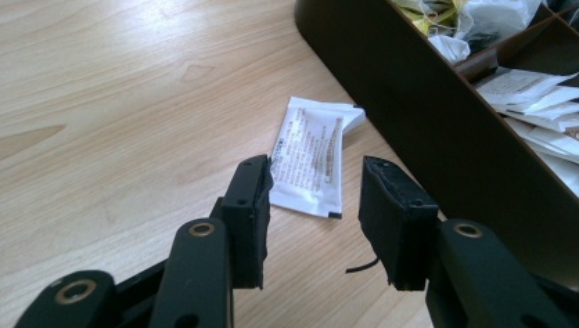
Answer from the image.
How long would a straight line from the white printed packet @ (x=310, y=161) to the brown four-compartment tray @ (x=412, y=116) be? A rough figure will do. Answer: 6 cm
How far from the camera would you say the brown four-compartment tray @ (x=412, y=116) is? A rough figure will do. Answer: 16 cm
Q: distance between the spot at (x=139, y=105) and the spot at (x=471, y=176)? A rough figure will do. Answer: 17 cm
